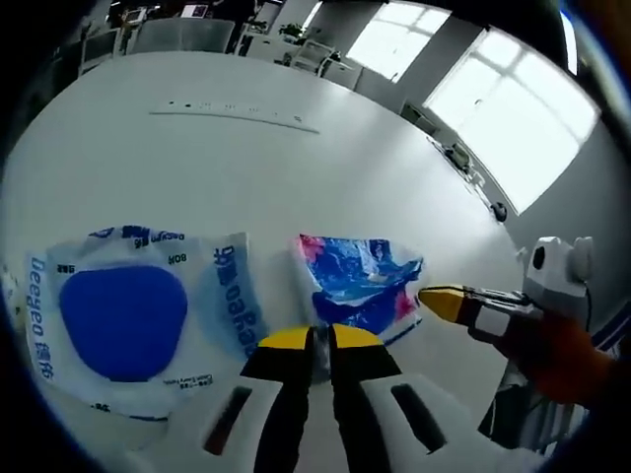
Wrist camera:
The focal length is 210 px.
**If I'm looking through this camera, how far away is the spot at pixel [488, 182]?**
approx. 61.9 inches

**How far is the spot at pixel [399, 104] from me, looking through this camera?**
approx. 48.2 inches

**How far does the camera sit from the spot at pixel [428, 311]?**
approx. 8.5 inches

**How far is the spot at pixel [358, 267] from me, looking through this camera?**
approx. 7.2 inches

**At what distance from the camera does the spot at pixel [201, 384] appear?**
approx. 3.3 inches

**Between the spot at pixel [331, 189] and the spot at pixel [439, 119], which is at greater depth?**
the spot at pixel [439, 119]

